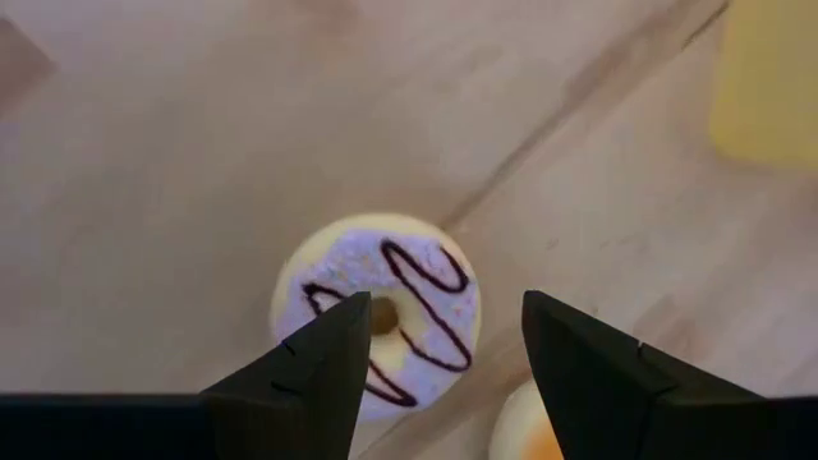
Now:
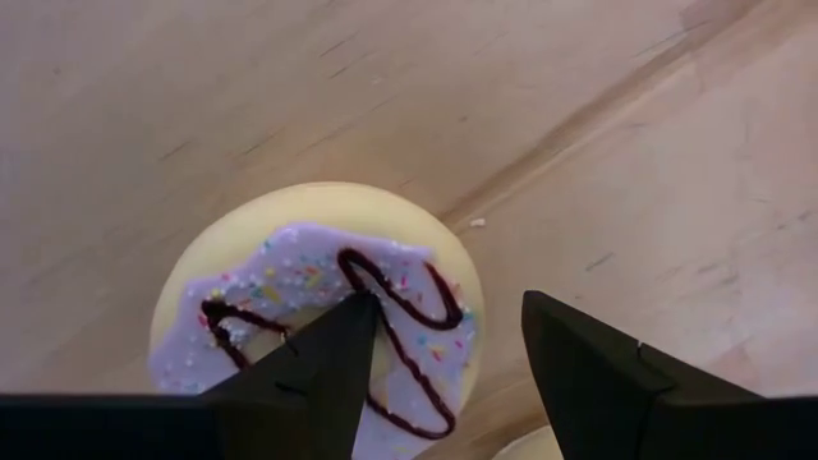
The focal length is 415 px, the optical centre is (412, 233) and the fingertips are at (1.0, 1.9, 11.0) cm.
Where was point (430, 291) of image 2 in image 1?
[447, 266]
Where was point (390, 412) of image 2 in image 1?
[429, 355]
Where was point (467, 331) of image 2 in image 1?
[472, 291]
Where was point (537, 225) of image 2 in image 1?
[502, 227]
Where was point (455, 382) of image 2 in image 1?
[469, 328]
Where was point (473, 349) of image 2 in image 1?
[477, 304]
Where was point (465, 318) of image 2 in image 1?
[471, 283]
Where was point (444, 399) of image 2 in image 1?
[463, 342]
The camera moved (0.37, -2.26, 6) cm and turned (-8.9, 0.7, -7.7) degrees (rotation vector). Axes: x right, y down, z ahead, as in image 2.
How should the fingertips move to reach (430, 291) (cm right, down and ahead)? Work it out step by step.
Same point in image 1: (447, 266)
Lens distortion: small
With the camera's turn undone = (447, 266) rotated by (8.9, -0.7, 7.7) degrees = (441, 206)
Shift in y = 206 - 291 = -85 px
Pixels from centre = 206 - 233 = -27 px
Depth = (focal length * move down - pixels from centre * move ahead) / shift = (415 * (-2.26) - (-27) * 6) / (-85) = (-937.9 - (-162)) / (-85) = -775.9 / (-85) = 9.1 cm
Right of the camera = (x - centre x) * depth / focal length = (430 - 412) * 9.1 / 415 = 0.4 cm
Down from the camera = (y - centre y) * depth / focal length = (291 - 233) * 9.1 / 415 = 1.3 cm
Offset = (right, down, depth) - fingertips = (0.4, 1.3, 9.1) - (1.0, 1.9, 11.0) = (-0.6, -0.6, -1.9) cm
Between the fingers? maybe
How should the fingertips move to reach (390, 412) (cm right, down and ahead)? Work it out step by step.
Same point in image 1: (429, 355)
Lens distortion: small
With the camera's turn undone = (429, 355) rotated by (8.9, -0.7, 7.7) degrees = (412, 288)
Shift in y = 288 - 412 = -124 px
Pixels from centre = 288 - 233 = 55 px
Depth = (focal length * move down - pixels from centre * move ahead) / shift = (415 * (-2.26) - 55 * 6) / (-124) = (-937.9 - 330) / (-124) = -1267.9 / (-124) = 10.2 cm
Right of the camera = (x - centre x) * depth / focal length = (390 - 412) * 10.2 / 415 = -0.5 cm
Down from the camera = (y - centre y) * depth / focal length = (412 - 233) * 10.2 / 415 = 4.4 cm
Offset = (right, down, depth) - fingertips = (-0.5, 4.4, 10.2) - (1.0, 1.9, 11.0) = (-1.5, 2.5, -0.8) cm
Between the fingers? no
